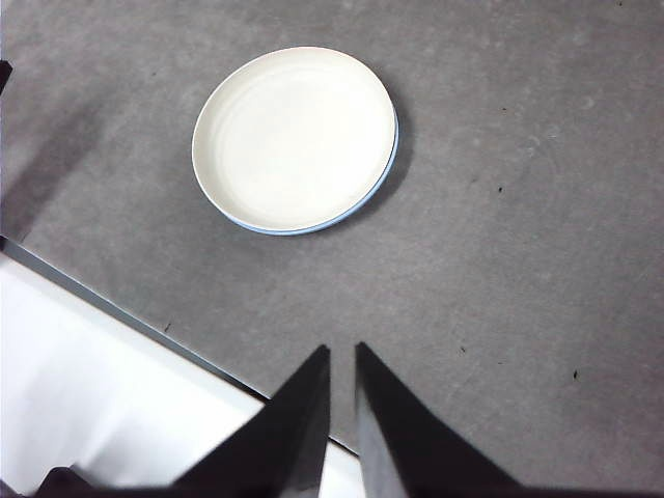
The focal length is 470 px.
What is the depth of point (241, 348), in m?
0.415
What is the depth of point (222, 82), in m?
0.494
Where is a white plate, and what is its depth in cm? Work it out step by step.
Position in the image: (294, 144)
Opposite edges: (202, 187), (387, 94)
Size in pixels = √((387 − 202)² + (187 − 94)²) = 207 px
Actual size ≈ 20.1 cm
Depth = focal length × actual size / size in pixels = 470 × 20.1 / 207 = 45.6 cm
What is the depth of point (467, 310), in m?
0.386
